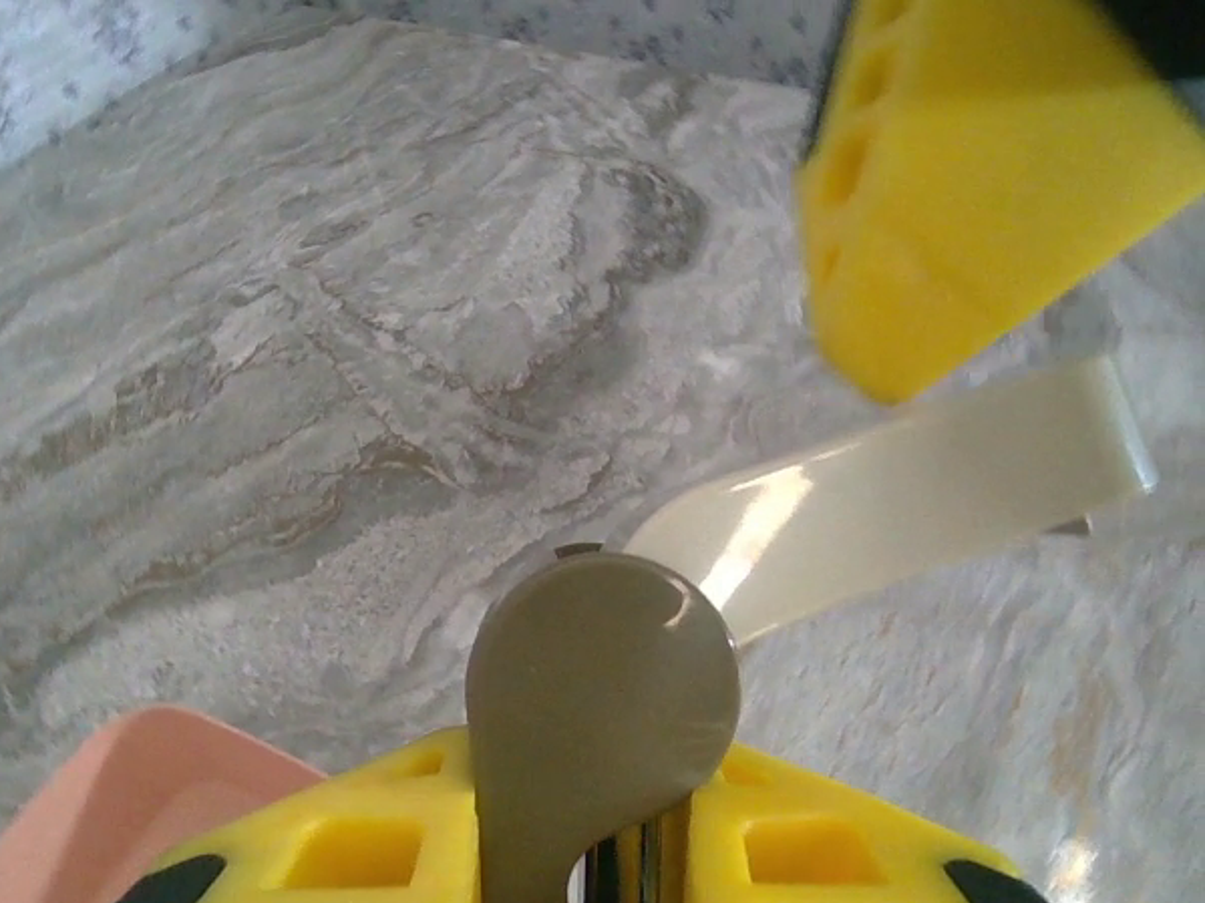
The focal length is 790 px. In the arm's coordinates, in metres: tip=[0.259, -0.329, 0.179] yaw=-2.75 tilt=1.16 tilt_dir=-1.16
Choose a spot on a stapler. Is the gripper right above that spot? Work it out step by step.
Stapler: pixel (602, 694)
Spot straight below the gripper: (582, 780)
Gap right in the image: about 0.003 m
Gap up in the image: about -0.001 m
Image right, in the arm's axes = (cos(yaw), sin(yaw)) = (cos(-2.75), sin(-2.75)) = (-0.924, -0.382)
Image up, in the arm's axes = (-sin(yaw), cos(yaw)) = (0.382, -0.924)
Move = gap right * image right + gap up * image up = 0.003 * (-0.924, -0.382) + (-0.001) * (0.382, -0.924) = (-0.003, 0.000) m
Target = tip + move = (0.259, -0.329) + (-0.003, 0.000) = (0.256, -0.329) m
Distance to move = sqrt((-0.003)^2 + 0.000^2) = 0.003 m
Lined up (within 0.02 m)? 0.003 < 0.02, so yes
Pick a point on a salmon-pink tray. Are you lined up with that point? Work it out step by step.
Salmon-pink tray: pixel (121, 807)
Spot straight below the gripper: (582, 780)
Gap right in the image: about -0.142 m
Gap up in the image: about 0.044 m, ignoring height (the point only appears below the landing spot because of the viewpoint)
Image right, in the arm's axes = (cos(yaw), sin(yaw)) = (cos(-2.75), sin(-2.75)) = (-0.924, -0.382)
Image up, in the arm's axes = (-sin(yaw), cos(yaw)) = (0.382, -0.924)
Move = gap right * image right + gap up * image up = -0.142 * (-0.924, -0.382) + 0.044 * (0.382, -0.924) = (0.148, 0.014) m
Target = tip + move = (0.259, -0.329) + (0.148, 0.014) = (0.407, -0.315) m
Distance to move = sqrt(0.148^2 + 0.014^2) = 0.149 m
Lined up (within 0.02 m)? 0.149 >= 0.02, so no
